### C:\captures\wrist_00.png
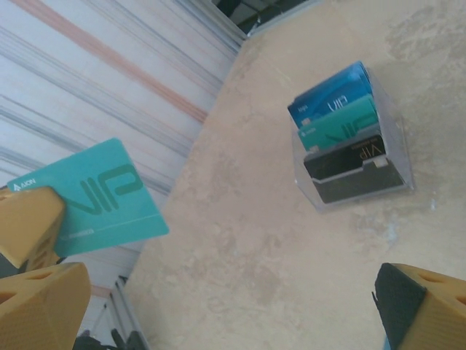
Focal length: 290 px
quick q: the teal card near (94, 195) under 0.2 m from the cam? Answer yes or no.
Yes.
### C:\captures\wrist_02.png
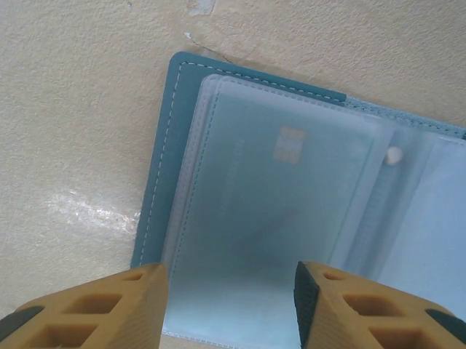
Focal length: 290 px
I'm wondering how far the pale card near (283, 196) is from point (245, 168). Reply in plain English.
Roughly 0.017 m.
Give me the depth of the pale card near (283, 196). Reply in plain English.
The depth is 0.099 m.
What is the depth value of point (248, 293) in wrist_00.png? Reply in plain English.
About 0.369 m.
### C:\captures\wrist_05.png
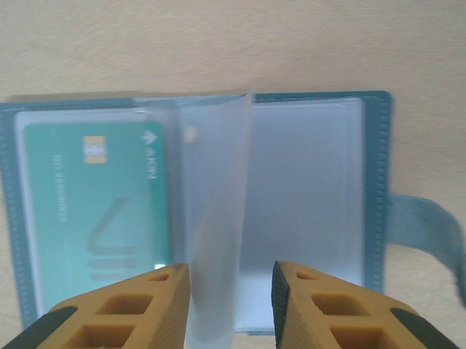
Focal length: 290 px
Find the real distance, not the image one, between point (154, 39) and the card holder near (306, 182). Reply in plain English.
Around 0.086 m, point to point.
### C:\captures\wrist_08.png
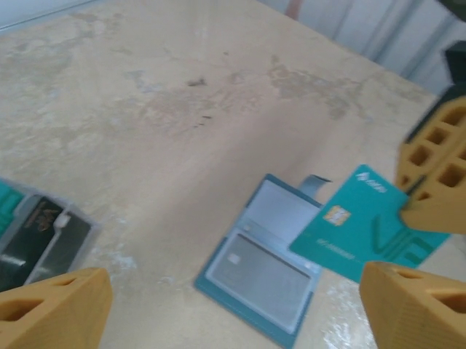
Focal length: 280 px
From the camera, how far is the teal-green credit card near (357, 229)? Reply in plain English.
Estimated at 0.141 m.
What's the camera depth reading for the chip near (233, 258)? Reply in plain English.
It's roughly 0.283 m from the lens.
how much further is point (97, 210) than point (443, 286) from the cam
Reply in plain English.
Approximately 0.223 m.
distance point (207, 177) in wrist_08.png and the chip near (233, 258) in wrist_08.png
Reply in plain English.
0.103 m
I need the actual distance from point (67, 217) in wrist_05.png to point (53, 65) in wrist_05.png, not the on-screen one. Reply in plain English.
The distance is about 0.063 m.
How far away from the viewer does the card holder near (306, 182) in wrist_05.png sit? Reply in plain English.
Its depth is about 0.120 m.
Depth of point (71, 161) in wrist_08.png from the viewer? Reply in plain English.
Somewhere near 0.323 m.
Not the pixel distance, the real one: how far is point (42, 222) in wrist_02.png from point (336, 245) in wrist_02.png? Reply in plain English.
About 0.109 m.
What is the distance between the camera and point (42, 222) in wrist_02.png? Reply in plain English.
About 0.107 m.
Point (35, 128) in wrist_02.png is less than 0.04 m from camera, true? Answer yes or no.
No.
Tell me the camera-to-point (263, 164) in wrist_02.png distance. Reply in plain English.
It's 0.097 m away.
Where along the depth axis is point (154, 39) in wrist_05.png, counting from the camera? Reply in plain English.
It's 0.115 m away.
